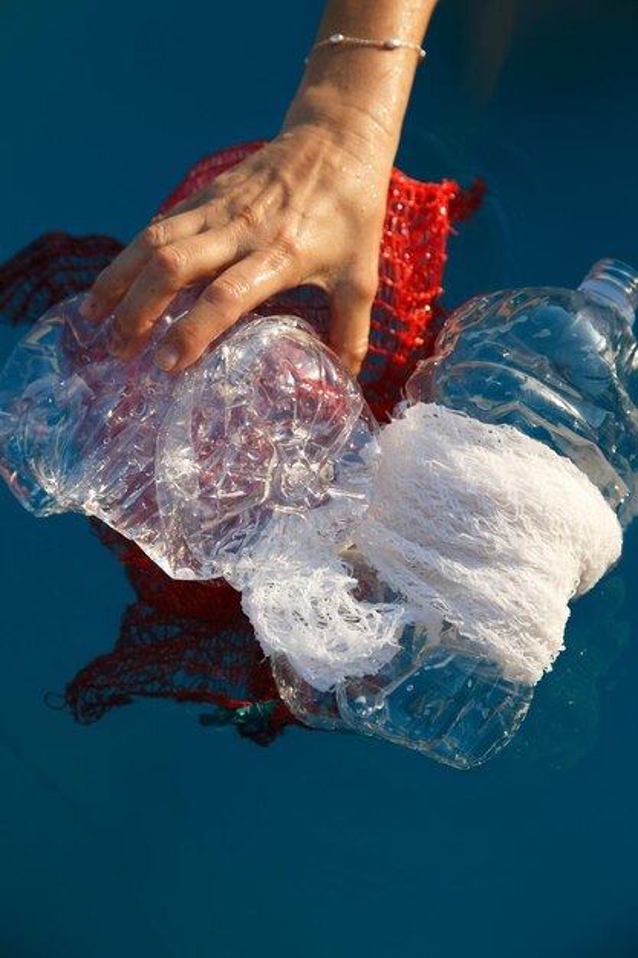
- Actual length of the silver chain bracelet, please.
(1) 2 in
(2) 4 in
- 1
